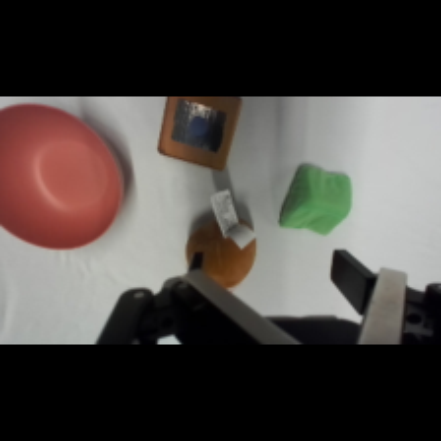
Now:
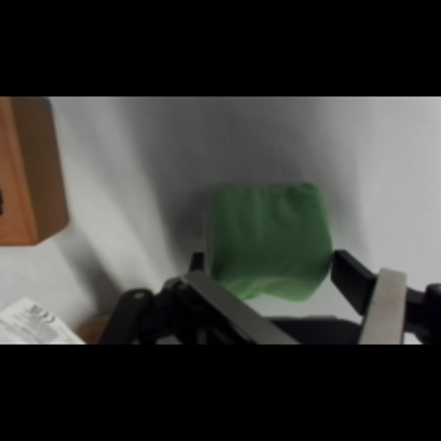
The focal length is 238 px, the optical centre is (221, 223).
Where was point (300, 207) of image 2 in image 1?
[339, 184]
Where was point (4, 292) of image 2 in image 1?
[175, 193]
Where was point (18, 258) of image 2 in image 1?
[190, 177]
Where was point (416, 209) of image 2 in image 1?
[386, 202]
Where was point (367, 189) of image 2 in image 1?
[366, 187]
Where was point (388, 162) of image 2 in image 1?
[380, 176]
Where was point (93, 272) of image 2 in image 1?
hidden
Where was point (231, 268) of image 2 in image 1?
[306, 201]
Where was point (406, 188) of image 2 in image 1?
[384, 190]
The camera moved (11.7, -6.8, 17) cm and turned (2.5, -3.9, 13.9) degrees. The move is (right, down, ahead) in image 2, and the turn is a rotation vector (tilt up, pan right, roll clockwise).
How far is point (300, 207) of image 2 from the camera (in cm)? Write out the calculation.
In image 1: (339, 184)
Lens distortion: small
With the camera's turn undone = (339, 184) rotated by (-2.5, 3.9, -13.9) degrees = (346, 163)
Parallax in x = 346 - 300 = 46 px
Pixels from centre = 346 - 221 = 125 px
Depth = (focal length * move right - pixels from centre * move ahead) / parallax = (238 * 11.7 - 125 * 17) / 46 = (2784.6 - 2125) / 46 = 659.6 / 46 = 14.3 cm
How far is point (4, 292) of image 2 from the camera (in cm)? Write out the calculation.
In image 1: (175, 193)
Lens distortion: small
With the camera's turn undone = (175, 193) rotated by (-2.5, 3.9, -13.9) degrees = (187, 213)
Parallax in x = 187 - 4 = 183 px
Pixels from centre = 187 - 221 = -34 px
Depth = (focal length * move right - pixels from centre * move ahead) / parallax = (238 * 11.7 - (-34) * 17) / 183 = (2784.6 - (-578)) / 183 = 3362.6 / 183 = 18.4 cm
